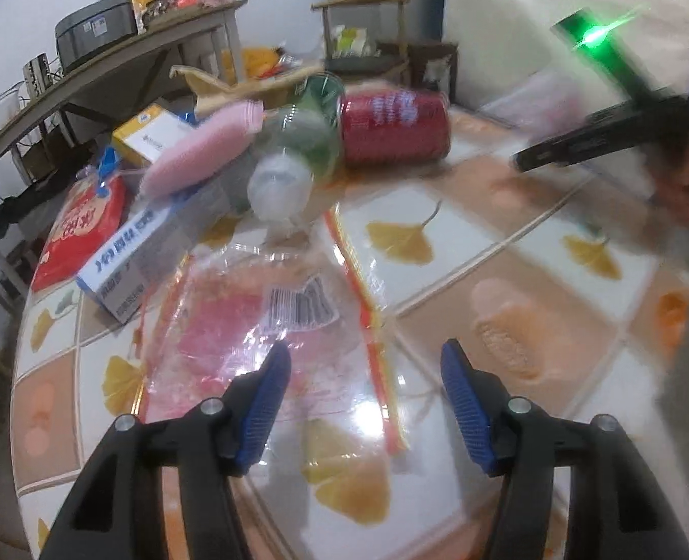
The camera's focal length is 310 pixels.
Question: Which is the far one, the barcode label located at (304, 306) or the spot at (128, 91)?
Answer: The spot at (128, 91)

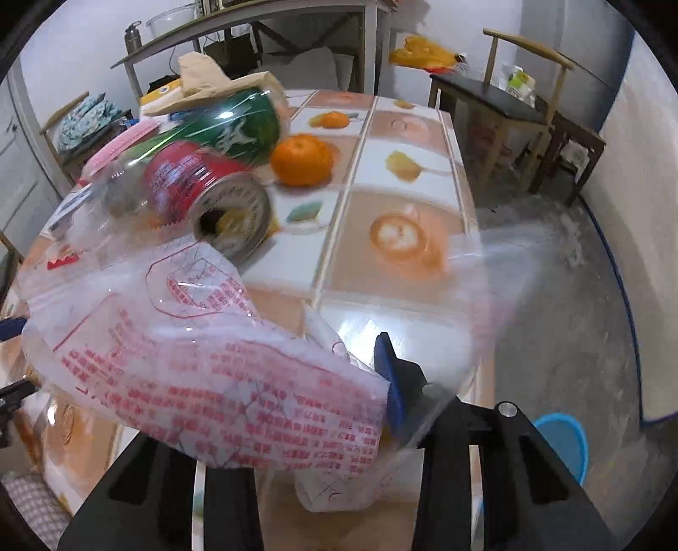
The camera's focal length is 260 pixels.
Question: Which is the far one, the tiled table located at (398, 178) or the red can located at (199, 191)?
Answer: The tiled table

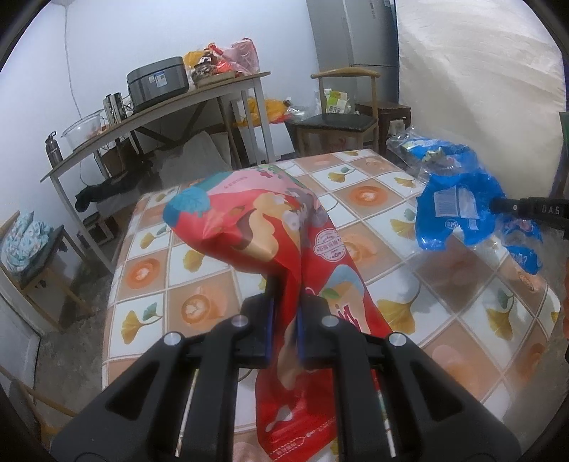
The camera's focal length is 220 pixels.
Question: Which is the far one, the wooden chair located at (341, 117) or the blue bag located at (459, 206)?
Answer: The wooden chair

